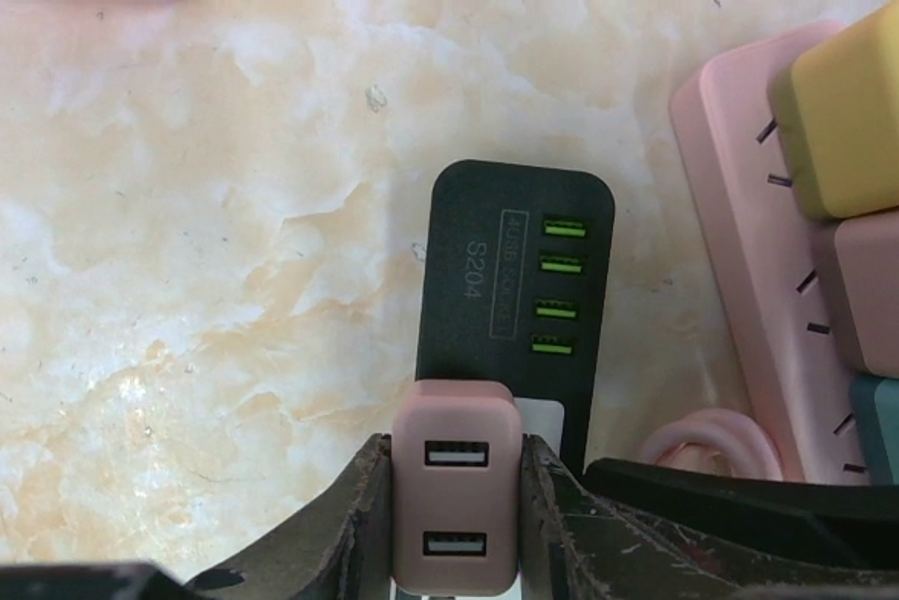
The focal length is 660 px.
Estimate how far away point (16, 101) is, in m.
0.19
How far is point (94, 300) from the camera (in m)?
0.20
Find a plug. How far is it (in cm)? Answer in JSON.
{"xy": [895, 100], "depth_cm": 13.3}
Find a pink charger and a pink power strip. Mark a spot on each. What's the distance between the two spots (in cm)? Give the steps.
Pink charger: at (459, 432), depth ~ 12.7 cm
Pink power strip: at (760, 233), depth ~ 17.8 cm
Offset across the image ~ 9.5 cm
Depth offset = 17.8 - 12.7 = 5.1 cm
Total distance = sqrt(offset across the image**2 + depth offset**2) = sqrt(9.5**2 + 5.1**2) = 10.8 cm
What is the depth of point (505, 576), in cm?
13.1
